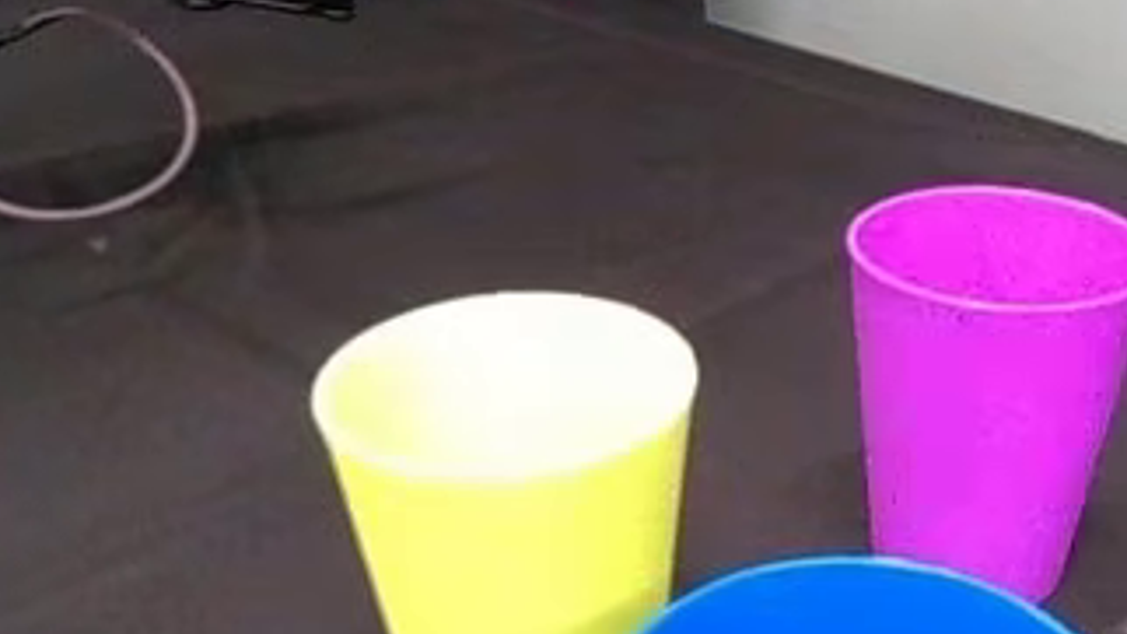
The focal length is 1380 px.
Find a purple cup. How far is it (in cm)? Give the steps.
Location: (978, 460)
Opposite edges: (860, 341), (1111, 416)
Apparent size = √((1111 - 860)² + (416 - 341)²) = 262 px
Real size ≈ 5.7 cm
Distance from the camera = focal length · real size / apparent size = 1380 · 5.7 / 262 = 30.0 cm
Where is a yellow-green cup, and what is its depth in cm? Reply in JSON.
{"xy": [505, 429], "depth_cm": 26.6}
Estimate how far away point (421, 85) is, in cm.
63.7
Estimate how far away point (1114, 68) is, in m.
0.868
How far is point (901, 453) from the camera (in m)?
0.288
